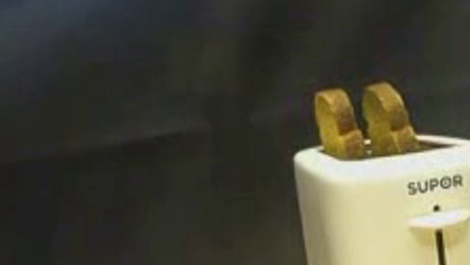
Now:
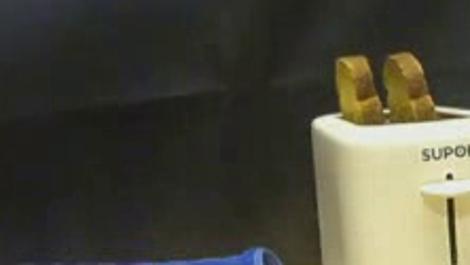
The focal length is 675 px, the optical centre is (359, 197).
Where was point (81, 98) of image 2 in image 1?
[61, 140]
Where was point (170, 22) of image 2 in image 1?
[145, 60]
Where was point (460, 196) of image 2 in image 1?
[448, 227]
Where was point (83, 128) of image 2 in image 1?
[65, 169]
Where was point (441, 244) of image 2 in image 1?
out of view
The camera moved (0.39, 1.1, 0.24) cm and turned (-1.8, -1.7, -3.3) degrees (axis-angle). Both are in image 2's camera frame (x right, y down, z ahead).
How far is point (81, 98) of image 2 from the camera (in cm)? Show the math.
In image 1: (61, 140)
Lens distortion: too large to triangulate
Depth by eye ~ 63.7 cm
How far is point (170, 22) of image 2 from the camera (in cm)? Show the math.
In image 1: (145, 60)
Lens distortion: too large to triangulate
Depth by eye ~ 62.8 cm
